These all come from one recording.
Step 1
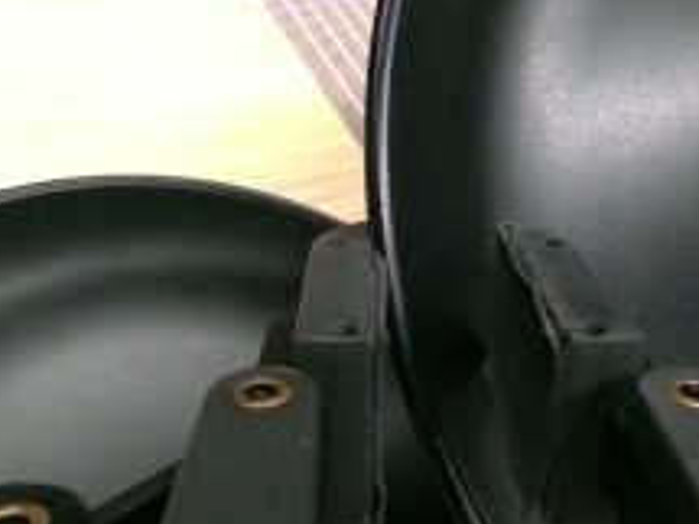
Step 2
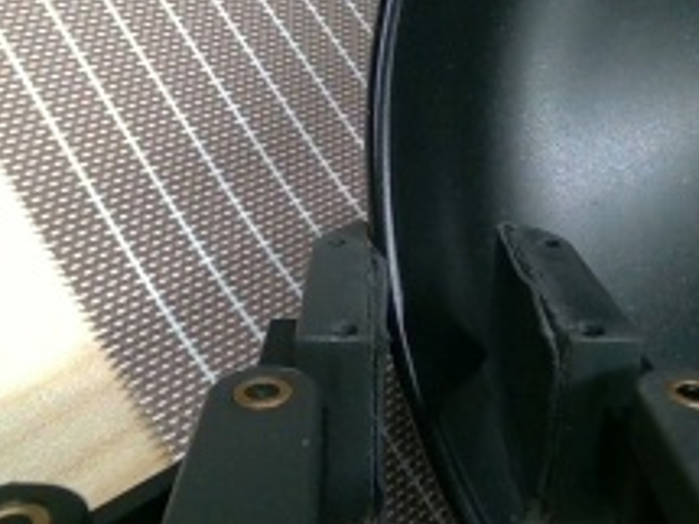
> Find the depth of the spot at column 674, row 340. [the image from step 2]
14.3 centimetres
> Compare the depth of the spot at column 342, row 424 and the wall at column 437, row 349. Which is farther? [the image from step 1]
The wall at column 437, row 349
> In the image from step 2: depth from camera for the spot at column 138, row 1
16.4 centimetres
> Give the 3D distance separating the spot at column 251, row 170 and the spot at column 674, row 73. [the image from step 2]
9.8 centimetres
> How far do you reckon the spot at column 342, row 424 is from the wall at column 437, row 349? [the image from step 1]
2.9 centimetres
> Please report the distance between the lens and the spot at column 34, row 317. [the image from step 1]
18.5 centimetres
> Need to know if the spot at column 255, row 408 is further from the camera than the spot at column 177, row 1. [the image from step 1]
No
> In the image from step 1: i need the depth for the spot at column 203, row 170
26.0 centimetres
